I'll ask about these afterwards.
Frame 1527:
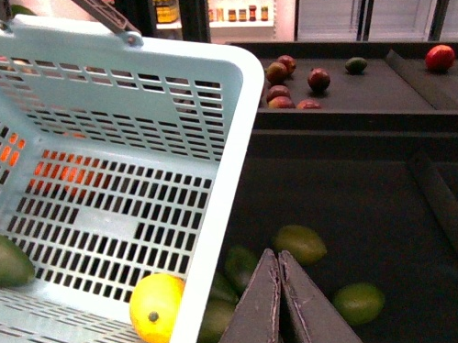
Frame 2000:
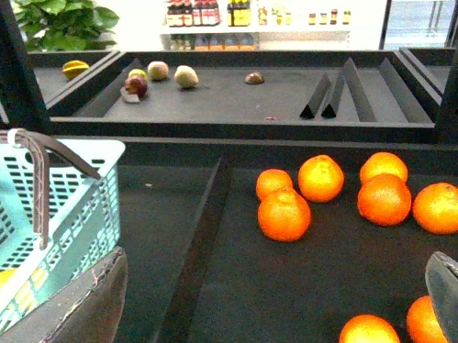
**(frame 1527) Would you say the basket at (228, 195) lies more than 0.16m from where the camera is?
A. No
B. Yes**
B

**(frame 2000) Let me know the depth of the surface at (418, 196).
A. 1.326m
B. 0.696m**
B

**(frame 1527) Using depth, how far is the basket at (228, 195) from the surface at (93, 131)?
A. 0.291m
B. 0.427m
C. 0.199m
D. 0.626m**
A

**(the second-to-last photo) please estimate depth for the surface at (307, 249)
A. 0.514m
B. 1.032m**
A

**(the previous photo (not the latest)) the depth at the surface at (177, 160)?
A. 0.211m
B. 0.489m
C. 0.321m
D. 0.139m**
B

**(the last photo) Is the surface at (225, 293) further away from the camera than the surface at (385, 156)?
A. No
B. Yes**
A

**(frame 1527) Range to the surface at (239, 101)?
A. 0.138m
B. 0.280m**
B

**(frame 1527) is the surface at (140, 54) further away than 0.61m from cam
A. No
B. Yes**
A

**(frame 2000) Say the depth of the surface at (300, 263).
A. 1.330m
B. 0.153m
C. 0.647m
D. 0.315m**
C

